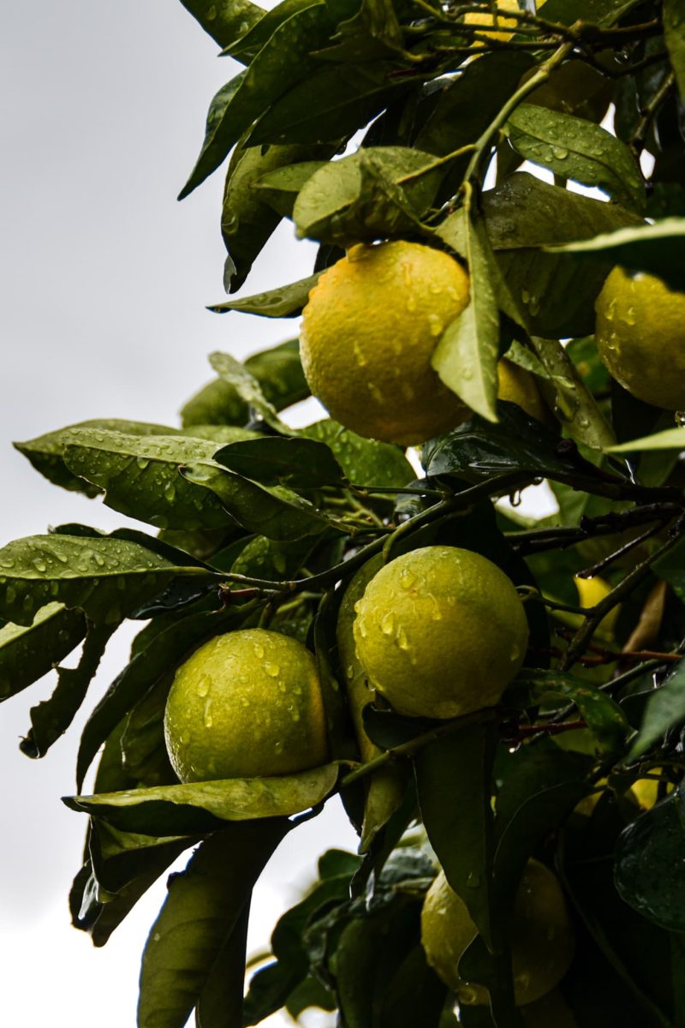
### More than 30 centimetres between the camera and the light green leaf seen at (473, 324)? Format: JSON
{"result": true}

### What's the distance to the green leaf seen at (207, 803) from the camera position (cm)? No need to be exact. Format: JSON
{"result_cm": 63}

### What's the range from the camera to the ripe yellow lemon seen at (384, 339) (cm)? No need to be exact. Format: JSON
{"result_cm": 61}

